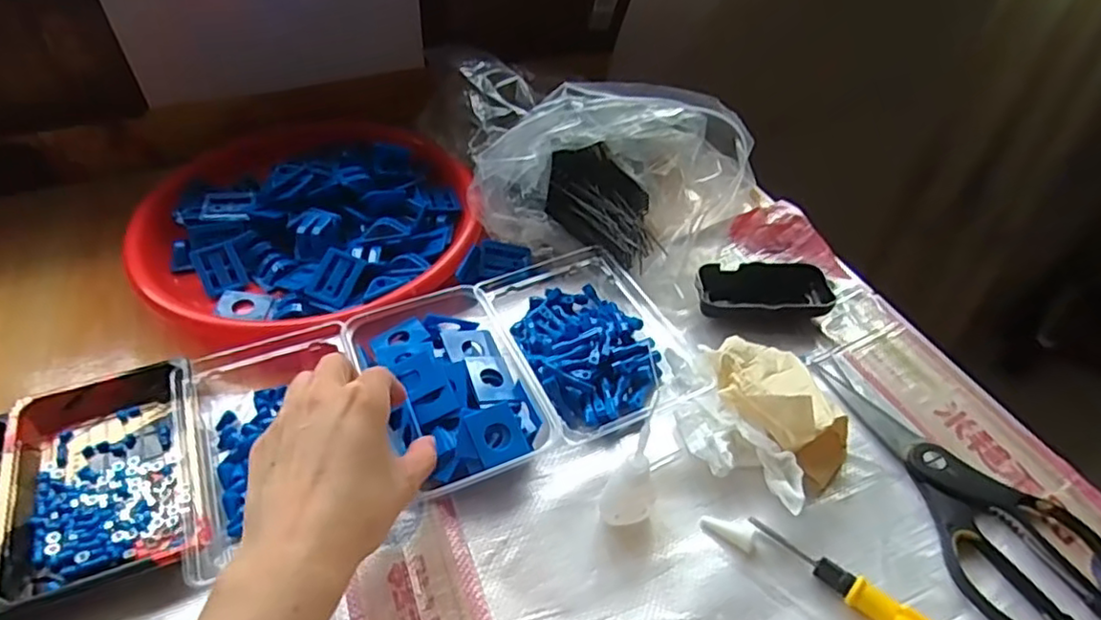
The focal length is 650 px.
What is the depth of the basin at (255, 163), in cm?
58.8
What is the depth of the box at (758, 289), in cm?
53.9
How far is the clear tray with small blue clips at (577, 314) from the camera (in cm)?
51.2
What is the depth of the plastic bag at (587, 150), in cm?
58.4
